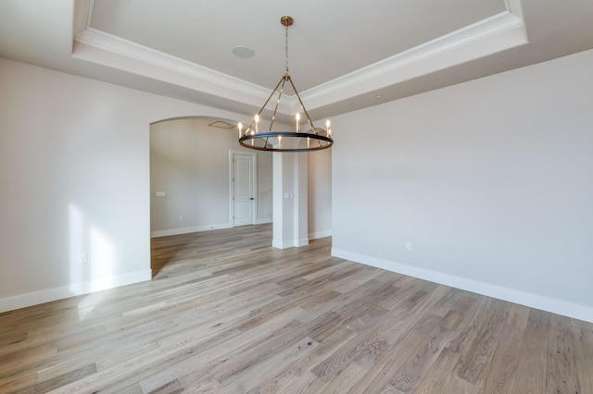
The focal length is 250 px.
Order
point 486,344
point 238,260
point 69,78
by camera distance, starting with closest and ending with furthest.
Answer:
1. point 486,344
2. point 69,78
3. point 238,260

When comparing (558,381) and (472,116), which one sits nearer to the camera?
(558,381)

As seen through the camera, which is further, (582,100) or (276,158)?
(276,158)

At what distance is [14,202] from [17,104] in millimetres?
1095

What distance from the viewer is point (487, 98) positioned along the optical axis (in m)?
3.11

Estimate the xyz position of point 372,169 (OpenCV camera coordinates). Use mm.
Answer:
(1338, -479, 4320)

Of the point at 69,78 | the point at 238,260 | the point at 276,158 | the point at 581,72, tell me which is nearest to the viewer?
the point at 581,72

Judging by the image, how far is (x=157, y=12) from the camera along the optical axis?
2.36m

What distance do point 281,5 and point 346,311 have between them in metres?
3.14

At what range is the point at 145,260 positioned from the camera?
12.0 feet

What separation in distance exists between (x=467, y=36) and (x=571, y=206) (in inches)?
84.3

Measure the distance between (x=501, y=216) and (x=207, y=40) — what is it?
4099 mm

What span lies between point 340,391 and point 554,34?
3.54 m

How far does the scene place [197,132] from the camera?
7426mm

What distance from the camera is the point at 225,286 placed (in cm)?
342

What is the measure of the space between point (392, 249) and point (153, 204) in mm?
6013

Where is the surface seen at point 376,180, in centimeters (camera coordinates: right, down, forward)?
(139, -28, 428)

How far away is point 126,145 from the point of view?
345 cm

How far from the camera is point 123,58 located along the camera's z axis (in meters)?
2.94

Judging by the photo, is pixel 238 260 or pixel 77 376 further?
pixel 238 260

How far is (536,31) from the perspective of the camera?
2217mm

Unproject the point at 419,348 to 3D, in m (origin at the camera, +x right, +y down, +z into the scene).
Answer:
(1.06, 1.31, 2.13)

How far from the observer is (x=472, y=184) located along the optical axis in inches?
128
